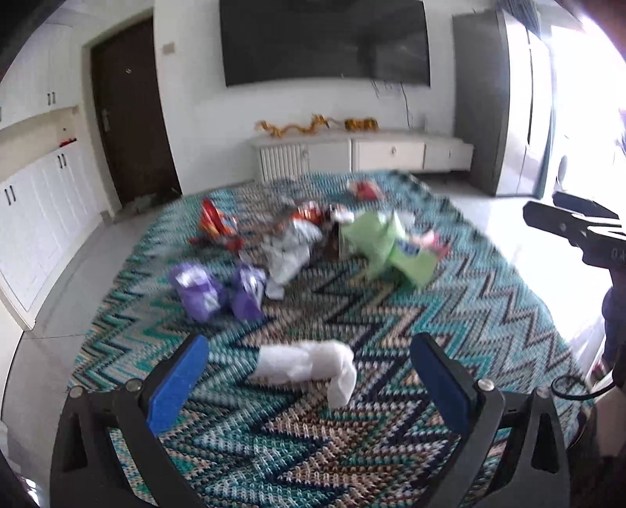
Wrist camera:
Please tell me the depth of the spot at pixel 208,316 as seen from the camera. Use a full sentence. From where the picture was taken, the spot at pixel 208,316 is about 20.9 centimeters away.
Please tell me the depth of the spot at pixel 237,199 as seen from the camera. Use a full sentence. From where the picture was taken, the spot at pixel 237,199 is about 44.4 centimeters away.
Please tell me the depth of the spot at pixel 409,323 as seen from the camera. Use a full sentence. From where the picture was taken, the spot at pixel 409,323 is about 20.5 centimeters away.
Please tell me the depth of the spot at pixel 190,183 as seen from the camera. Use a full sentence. From where the picture was taken, the spot at pixel 190,183 is about 157.2 centimeters away.
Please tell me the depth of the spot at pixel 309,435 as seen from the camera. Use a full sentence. From where the picture was taken, the spot at pixel 309,435 is about 13.6 centimeters away.
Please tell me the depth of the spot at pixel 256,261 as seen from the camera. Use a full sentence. From where the picture was taken, the spot at pixel 256,261 is about 29.3 centimeters away.
